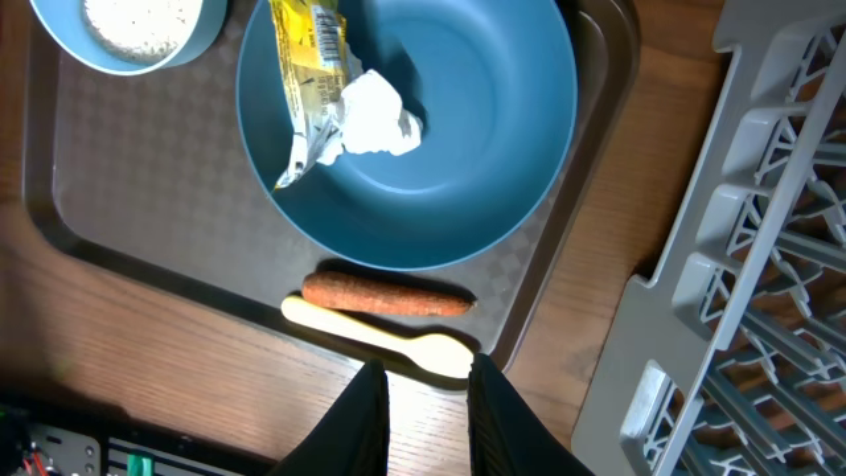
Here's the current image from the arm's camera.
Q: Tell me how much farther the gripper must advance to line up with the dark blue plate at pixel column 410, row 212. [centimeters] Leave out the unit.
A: 21.5
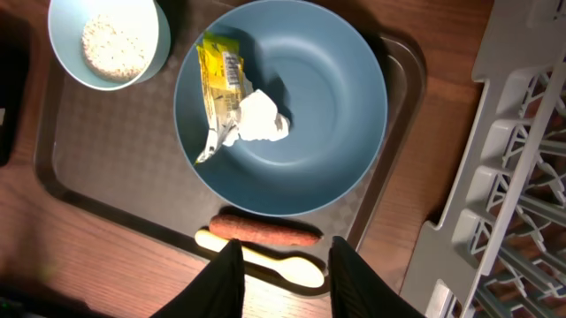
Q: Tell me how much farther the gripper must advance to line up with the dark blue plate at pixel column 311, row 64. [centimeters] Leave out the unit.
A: 24.0
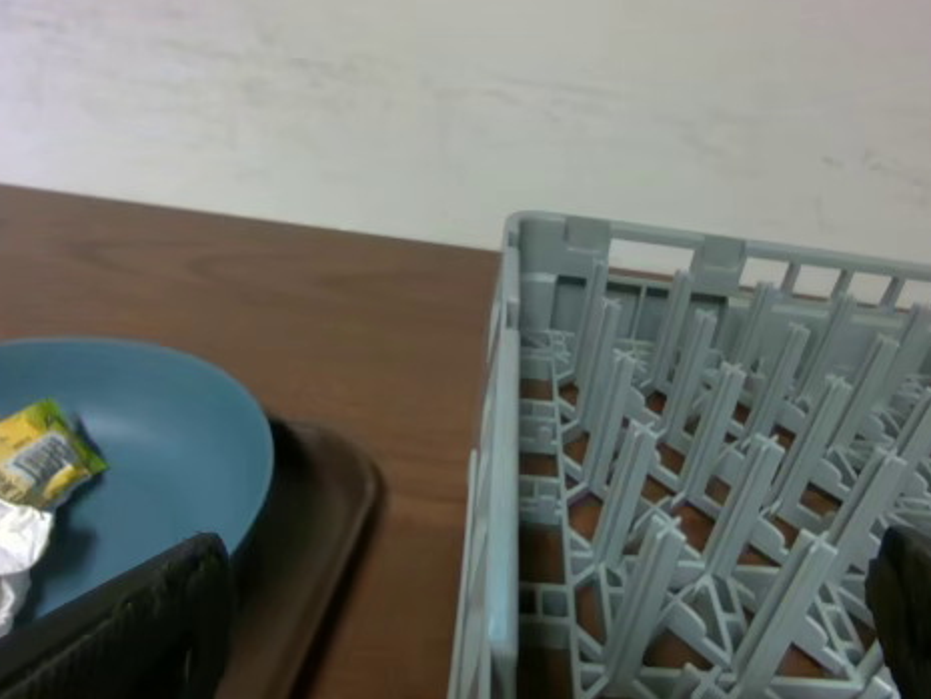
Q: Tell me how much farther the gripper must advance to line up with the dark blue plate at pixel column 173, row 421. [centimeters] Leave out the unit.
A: 20.2
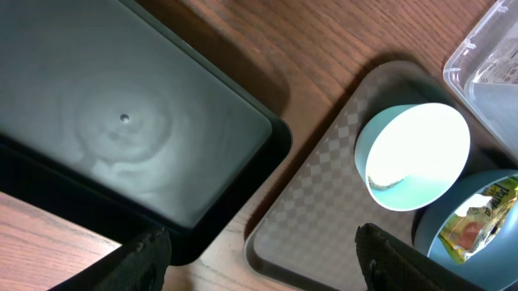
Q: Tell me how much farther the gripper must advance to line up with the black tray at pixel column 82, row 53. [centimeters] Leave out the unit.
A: 16.4
